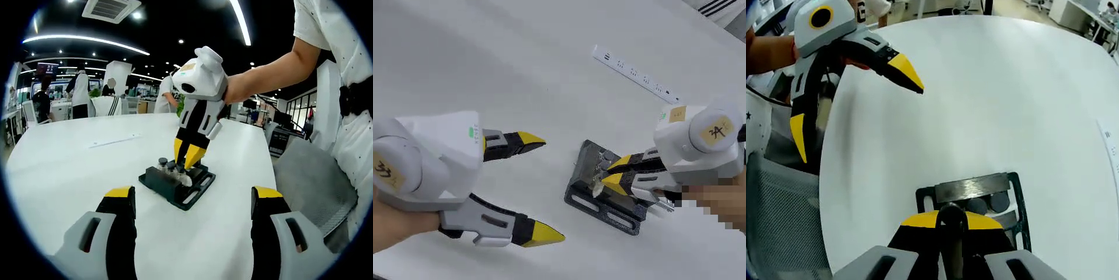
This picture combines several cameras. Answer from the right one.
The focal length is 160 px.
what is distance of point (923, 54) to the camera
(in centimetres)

Approx. 30.7 centimetres

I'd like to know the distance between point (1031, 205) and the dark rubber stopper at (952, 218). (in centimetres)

Approx. 13.1 centimetres

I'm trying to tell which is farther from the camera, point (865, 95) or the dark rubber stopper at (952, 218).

Point (865, 95)

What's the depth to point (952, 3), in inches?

Approx. 71.3 inches

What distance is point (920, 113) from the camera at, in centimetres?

Approx. 24.4 centimetres

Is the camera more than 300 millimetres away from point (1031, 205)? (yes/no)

No

